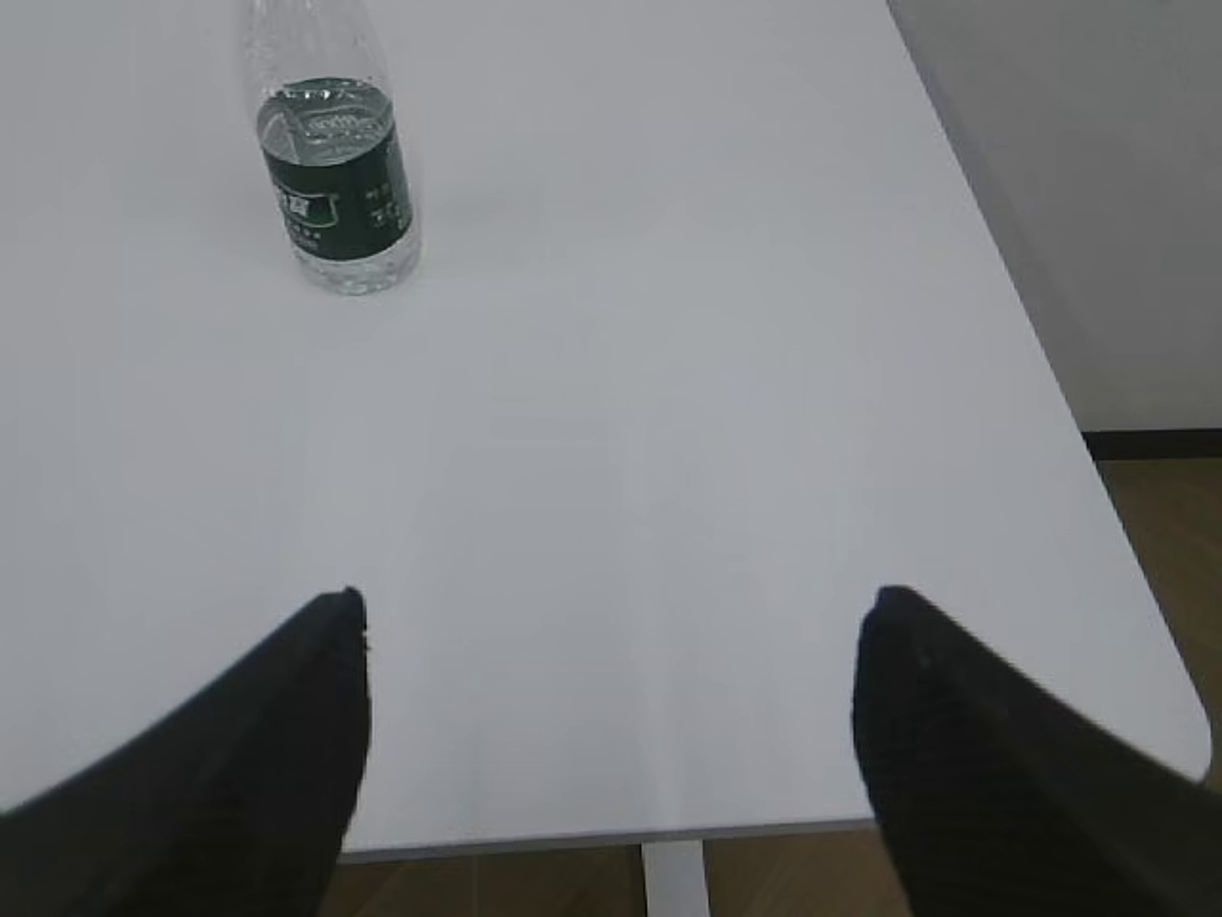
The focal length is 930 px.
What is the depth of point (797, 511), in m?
0.369
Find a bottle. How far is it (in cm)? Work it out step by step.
Location: (338, 170)
Opposite edges: (263, 156), (396, 128)
Size in the image = √((396 − 263)² + (156 − 128)²) = 136 px
Actual size ≈ 5.1 cm
Distance = focal length × actual size / size in the image = 930 × 5.1 / 136 = 34.9 cm
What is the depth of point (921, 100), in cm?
52.8
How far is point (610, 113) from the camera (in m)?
0.505
